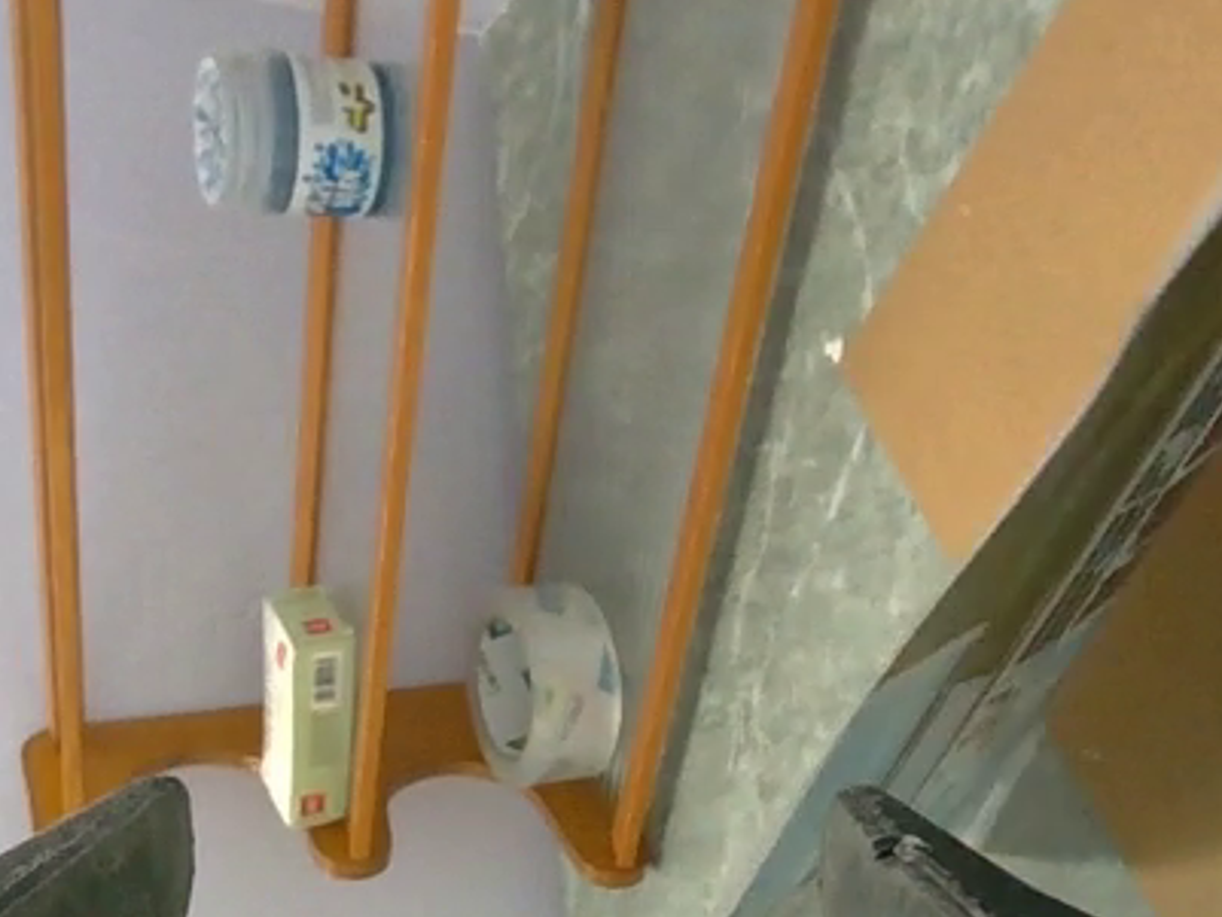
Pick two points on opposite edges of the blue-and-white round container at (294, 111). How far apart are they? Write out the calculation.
Actual size: about 6.1 cm
Edges: (292, 210), (302, 55)
Size in the image = sqrt((302 - 292)^2 + (210 - 55)^2) = 155 px
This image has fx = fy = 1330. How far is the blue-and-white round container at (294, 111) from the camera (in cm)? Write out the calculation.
Depth = focal length * actual size / size in the image = 1330 * 6.1 / 155 = 52.3 cm
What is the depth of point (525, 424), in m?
0.813
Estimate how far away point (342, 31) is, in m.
0.569
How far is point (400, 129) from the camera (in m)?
0.551
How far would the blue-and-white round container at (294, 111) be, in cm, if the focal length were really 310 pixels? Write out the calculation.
Depth = focal length * actual size / size in the image = 310 * 6.1 / 155 = 12.2 cm
